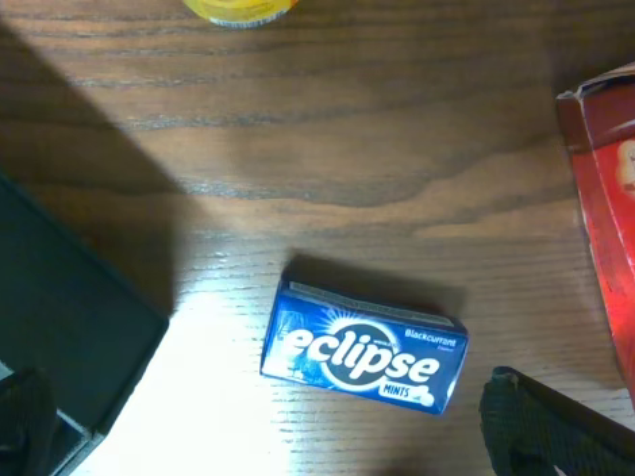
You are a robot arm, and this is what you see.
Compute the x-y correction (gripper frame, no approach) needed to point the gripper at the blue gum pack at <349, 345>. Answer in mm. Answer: You'd move 32 millimetres to the right and 37 millimetres down.
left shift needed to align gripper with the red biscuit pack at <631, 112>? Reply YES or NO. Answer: NO.
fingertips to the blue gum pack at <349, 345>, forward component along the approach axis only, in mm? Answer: Close to 67 millimetres.
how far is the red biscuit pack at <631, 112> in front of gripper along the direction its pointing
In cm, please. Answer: Around 6.9 centimetres to go.
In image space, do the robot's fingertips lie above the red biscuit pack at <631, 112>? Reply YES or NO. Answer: NO.
